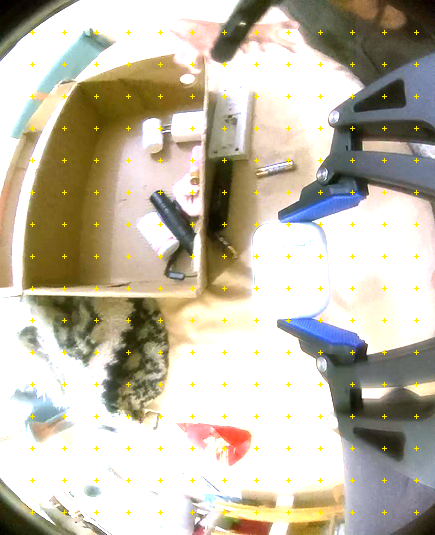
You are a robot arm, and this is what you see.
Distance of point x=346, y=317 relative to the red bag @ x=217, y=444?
84.1cm
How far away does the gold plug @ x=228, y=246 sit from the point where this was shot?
20.9cm
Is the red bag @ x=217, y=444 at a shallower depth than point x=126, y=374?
no
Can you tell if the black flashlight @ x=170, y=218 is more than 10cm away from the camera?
yes
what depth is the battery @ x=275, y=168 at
19.2cm
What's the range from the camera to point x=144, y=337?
22.7cm
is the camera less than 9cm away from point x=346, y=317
no
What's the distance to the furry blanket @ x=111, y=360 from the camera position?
18.9cm
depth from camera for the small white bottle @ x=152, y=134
20.7cm
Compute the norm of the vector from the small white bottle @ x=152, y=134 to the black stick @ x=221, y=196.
12.8cm
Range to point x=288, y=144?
18.7cm
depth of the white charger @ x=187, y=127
20.7cm
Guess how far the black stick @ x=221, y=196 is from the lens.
21.0cm
